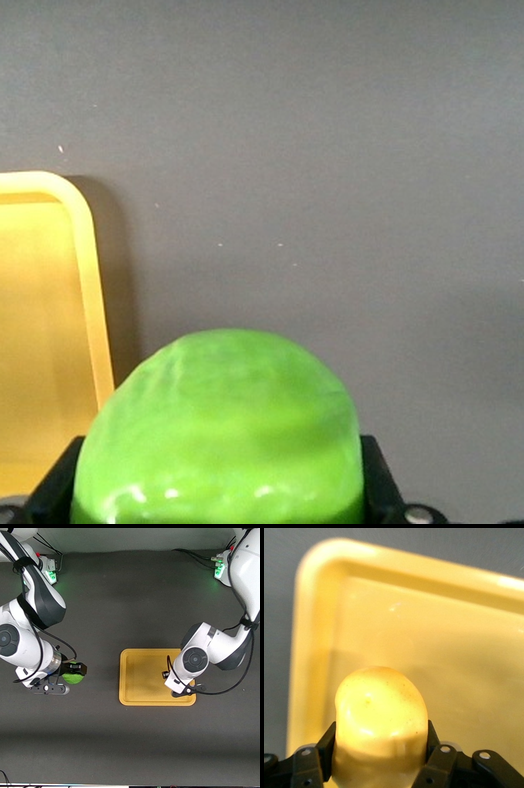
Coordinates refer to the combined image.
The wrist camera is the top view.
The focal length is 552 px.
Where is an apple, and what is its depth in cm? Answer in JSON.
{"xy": [217, 469], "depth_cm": 12.5}
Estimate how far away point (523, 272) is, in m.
0.366
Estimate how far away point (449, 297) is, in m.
0.377
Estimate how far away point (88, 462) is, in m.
0.135
